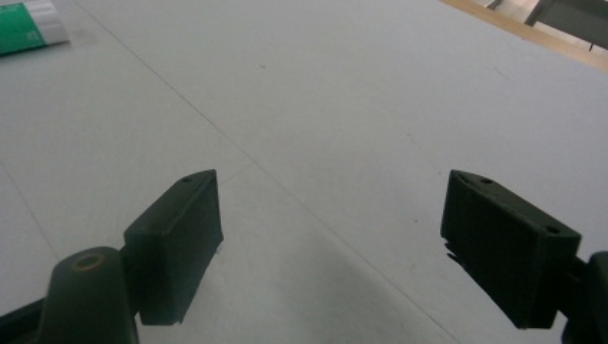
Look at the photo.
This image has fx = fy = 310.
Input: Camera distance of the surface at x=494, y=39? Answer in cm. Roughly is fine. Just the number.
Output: 30
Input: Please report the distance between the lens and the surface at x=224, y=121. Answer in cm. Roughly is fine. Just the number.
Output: 18
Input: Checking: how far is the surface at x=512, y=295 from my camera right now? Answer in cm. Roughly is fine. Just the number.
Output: 7
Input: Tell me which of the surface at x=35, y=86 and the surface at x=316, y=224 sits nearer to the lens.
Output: surface at x=316, y=224
